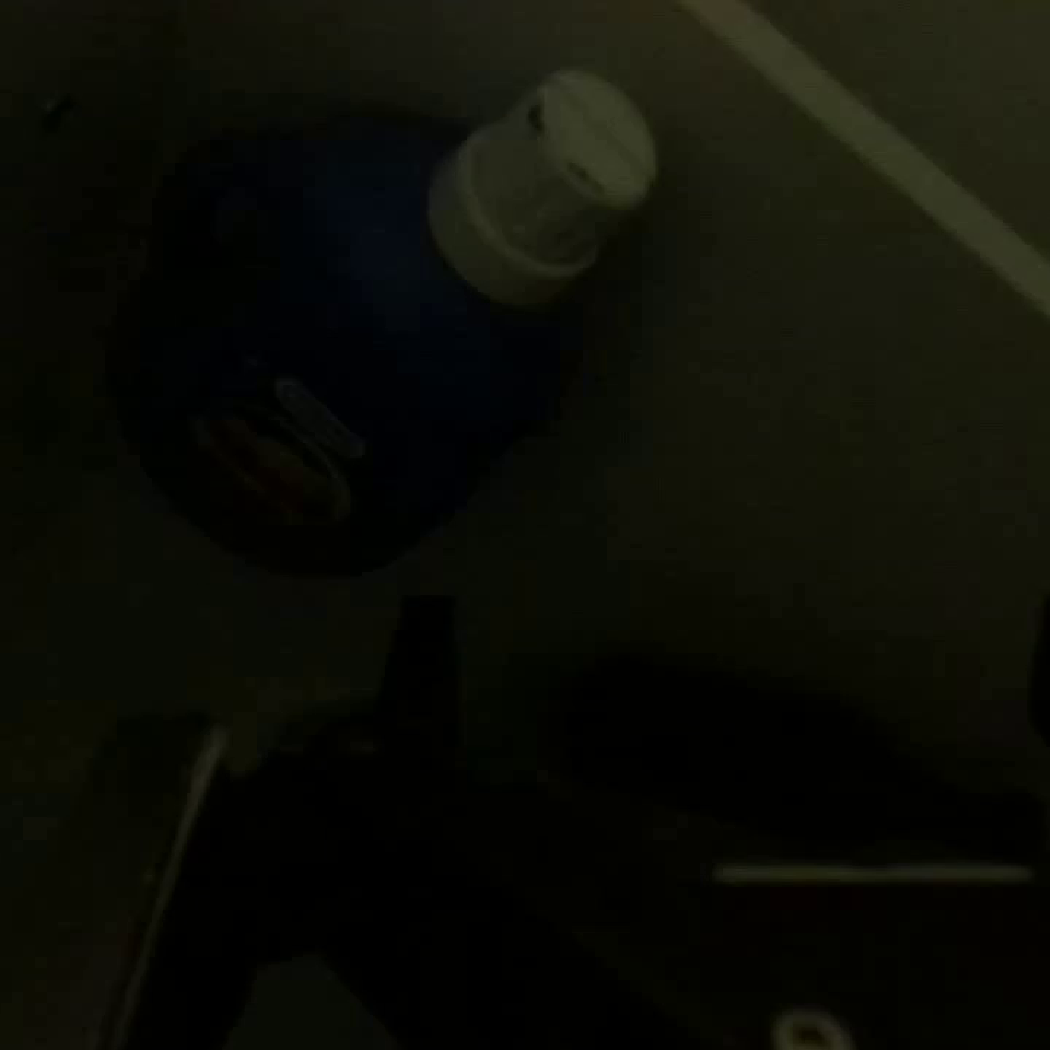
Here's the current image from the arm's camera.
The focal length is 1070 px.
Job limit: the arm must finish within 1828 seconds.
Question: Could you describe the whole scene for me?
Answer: It is a very dark view of a dark blue bottle with a pale cap and a reddish label, resting on a dim surface. A pale stripe crosses the upper right corner, and the black shapes of what looks like a gripper fill the lower part of the picture.

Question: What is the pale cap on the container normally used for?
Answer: It closes the container so the contents don't spill out.

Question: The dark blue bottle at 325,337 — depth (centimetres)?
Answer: 16.4cm.

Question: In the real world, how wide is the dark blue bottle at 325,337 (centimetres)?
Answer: 7.8cm.

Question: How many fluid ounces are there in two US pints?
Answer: Two US pints make 32 US fluid ounces.

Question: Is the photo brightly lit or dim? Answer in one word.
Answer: Dim

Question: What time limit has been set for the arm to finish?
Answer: 1828 seconds

